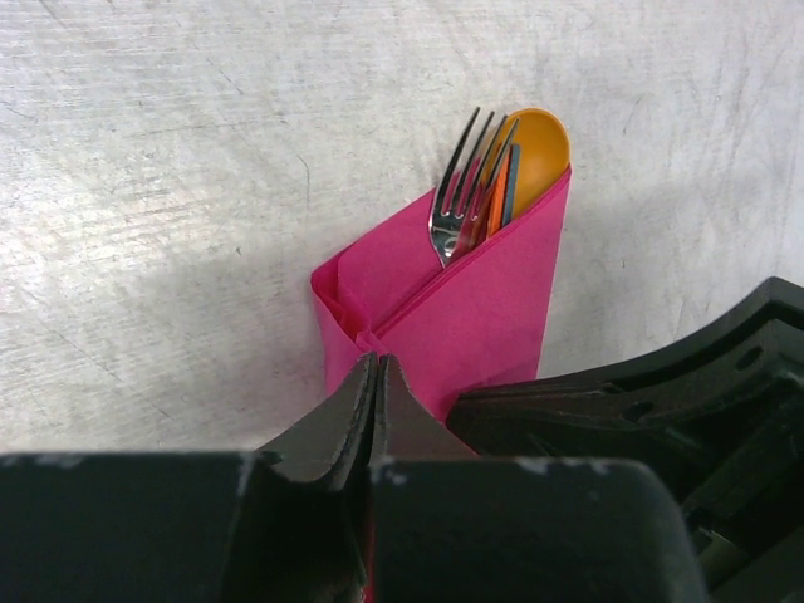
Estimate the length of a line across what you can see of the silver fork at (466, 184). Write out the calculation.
True size ≈ 7.2 cm
Edge pixels: (441, 262), (491, 112)
Apparent size = sqrt((491 - 441)^2 + (262 - 112)^2) = 158 px
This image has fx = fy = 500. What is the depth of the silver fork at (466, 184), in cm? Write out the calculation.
Depth = focal length * true size / apparent size = 500 * 7.2 / 158 = 22.8 cm
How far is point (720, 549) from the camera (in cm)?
12.9
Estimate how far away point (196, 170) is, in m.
0.178
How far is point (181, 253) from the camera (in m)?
0.178
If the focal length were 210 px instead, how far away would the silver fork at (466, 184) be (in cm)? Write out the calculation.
Depth = focal length * true size / apparent size = 210 * 7.2 / 158 = 9.6 cm
